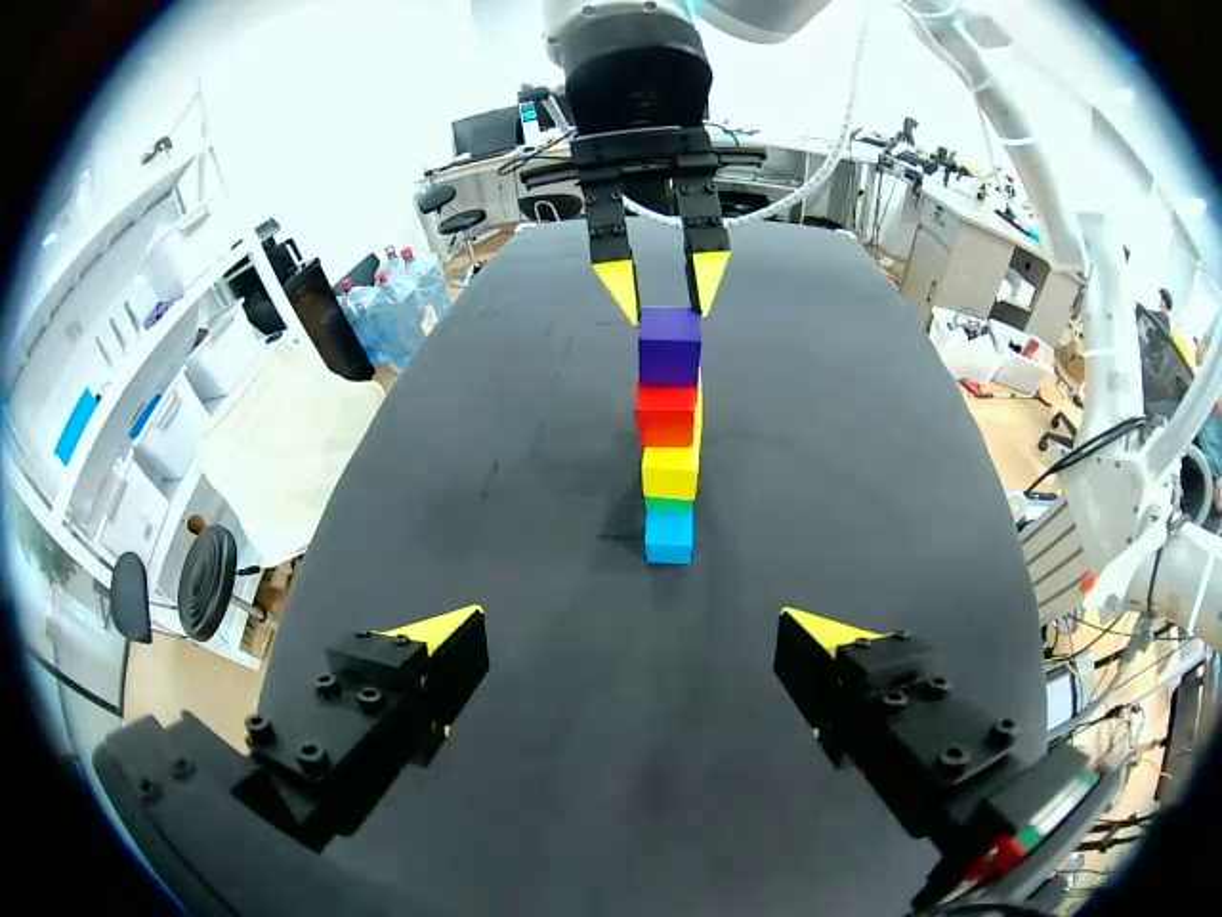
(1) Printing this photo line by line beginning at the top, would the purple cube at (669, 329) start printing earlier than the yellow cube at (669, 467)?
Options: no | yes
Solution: yes
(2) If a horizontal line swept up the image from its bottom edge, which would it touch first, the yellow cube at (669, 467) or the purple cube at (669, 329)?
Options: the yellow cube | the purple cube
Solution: the yellow cube
